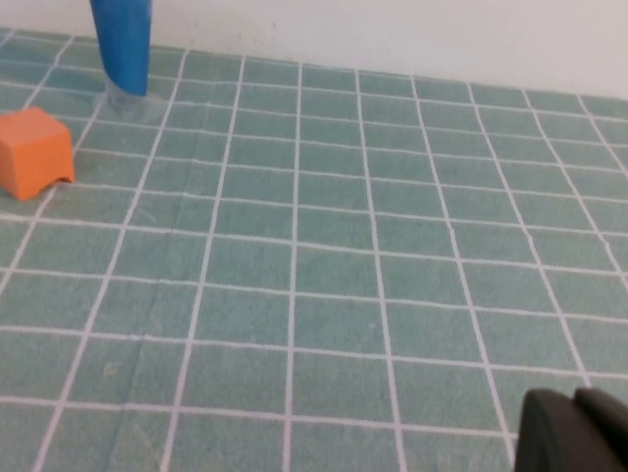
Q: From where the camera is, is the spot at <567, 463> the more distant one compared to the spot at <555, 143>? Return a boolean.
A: false
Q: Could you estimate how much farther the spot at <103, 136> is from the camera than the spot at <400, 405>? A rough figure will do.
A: approximately 14 centimetres
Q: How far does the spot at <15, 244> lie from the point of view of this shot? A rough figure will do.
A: approximately 35 centimetres
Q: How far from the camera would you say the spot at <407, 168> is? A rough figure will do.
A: approximately 47 centimetres
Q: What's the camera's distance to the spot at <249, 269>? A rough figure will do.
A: approximately 37 centimetres
